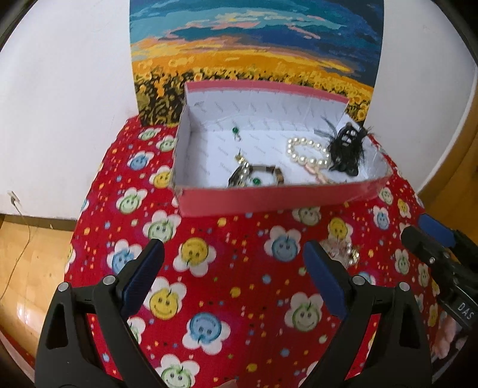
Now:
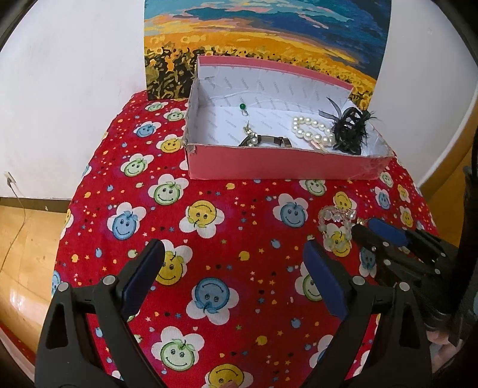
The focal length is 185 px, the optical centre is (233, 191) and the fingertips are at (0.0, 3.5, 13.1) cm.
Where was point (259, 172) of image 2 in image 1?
[250, 206]
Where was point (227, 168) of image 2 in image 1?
[217, 206]
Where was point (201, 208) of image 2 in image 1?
[193, 246]
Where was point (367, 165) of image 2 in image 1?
[364, 188]
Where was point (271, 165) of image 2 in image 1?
[262, 200]
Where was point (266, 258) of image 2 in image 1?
[256, 293]
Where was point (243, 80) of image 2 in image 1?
[234, 103]
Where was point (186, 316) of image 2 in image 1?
[182, 346]
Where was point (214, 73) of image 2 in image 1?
[204, 98]
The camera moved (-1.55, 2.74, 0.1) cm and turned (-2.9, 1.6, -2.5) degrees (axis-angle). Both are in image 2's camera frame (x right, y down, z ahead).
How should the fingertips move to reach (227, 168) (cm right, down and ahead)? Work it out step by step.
Same point in image 1: (217, 206)
Lens distortion: small
With the camera's turn undone = (217, 206) rotated by (2.9, -1.6, 2.5) degrees = (211, 196)
Shift in y = 196 - 168 = 28 px
Pixels from centre = 196 - 191 = 5 px
Depth = (focal length * move down - pixels from centre * move ahead) / shift = (185 * 2.74 - 5 * 0.1) / 28 = (506.9 - 0.5) / 28 = 506.4 / 28 = 18.1 cm
Right of the camera = (x - centre x) * depth / focal length = (227 - 233) * 18.1 / 185 = -0.6 cm
Down from the camera = (y - centre y) * depth / focal length = (168 - 191) * 18.1 / 185 = -2.3 cm
From the fingertips = (right, down, depth) - fingertips = (-0.6, -2.3, 18.1) - (0.0, 3.5, 13.1) = (-0.6, -5.8, 5.0) cm
Would closing now pinch that exact spot? no
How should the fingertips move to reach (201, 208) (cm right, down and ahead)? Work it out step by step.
Same point in image 1: (193, 246)
Lens distortion: too large to triangulate
Estimated depth: about 17.3 cm
Right of the camera = (x - centre x) * depth / focal length = (201 - 233) * 17.3 / 185 = -3.0 cm
Down from the camera = (y - centre y) * depth / focal length = (208 - 191) * 17.3 / 185 = 1.6 cm
From the fingertips = (right, down, depth) - fingertips = (-3.0, 1.6, 17.3) - (0.0, 3.5, 13.1) = (-3.0, -1.9, 4.2) cm
Would closing now pinch that exact spot? no
